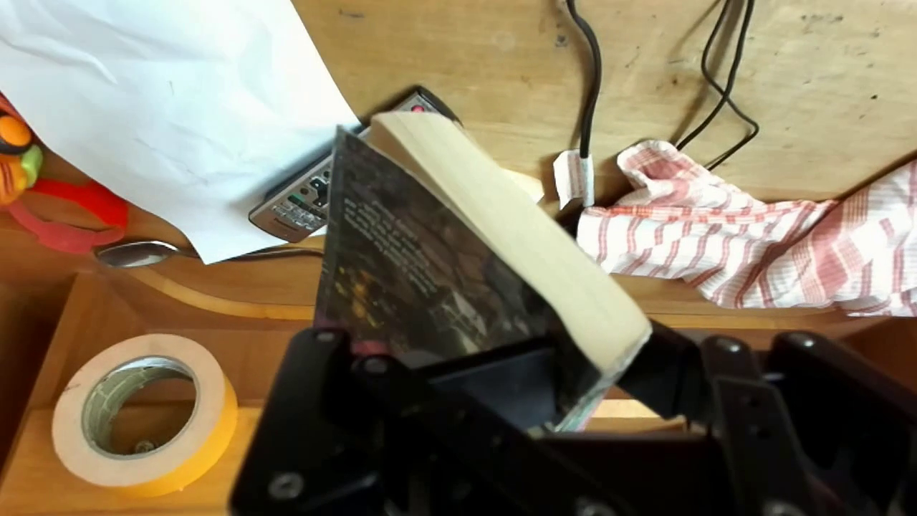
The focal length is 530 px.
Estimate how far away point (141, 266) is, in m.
0.521
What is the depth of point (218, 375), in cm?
42.3
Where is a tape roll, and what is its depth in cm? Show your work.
Location: (154, 357)
Opposite edges: (101, 352), (186, 485)
Size in pixels = sqrt((186 - 101)^2 + (485 - 352)^2) = 158 px
Real size ≈ 12.5 cm
Distance = focal length * real size / size in pixels = 530 * 12.5 / 158 = 41.9 cm
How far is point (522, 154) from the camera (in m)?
0.419
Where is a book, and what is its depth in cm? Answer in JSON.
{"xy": [460, 276], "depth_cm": 15.8}
